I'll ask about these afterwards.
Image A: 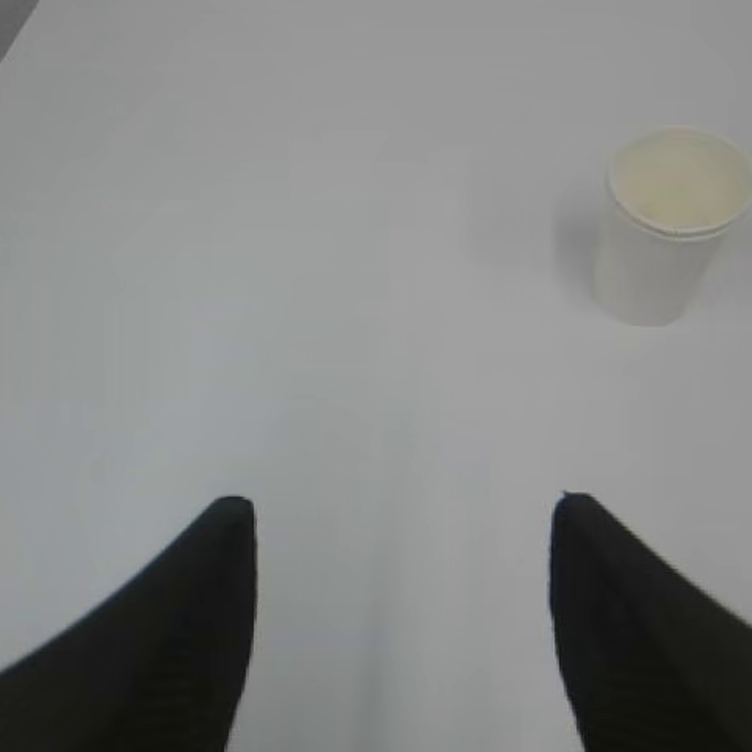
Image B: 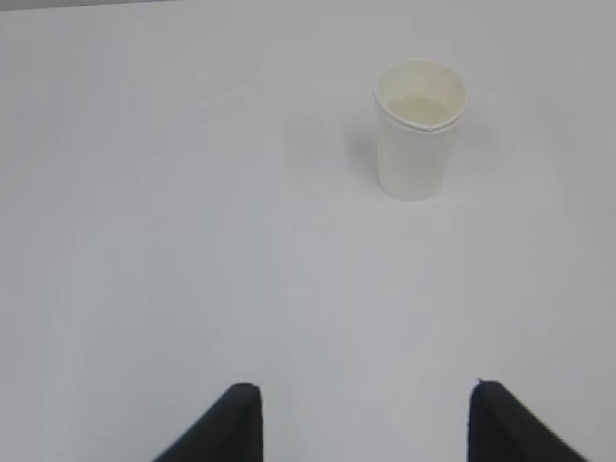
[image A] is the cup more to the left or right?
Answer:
right
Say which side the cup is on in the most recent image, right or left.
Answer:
right
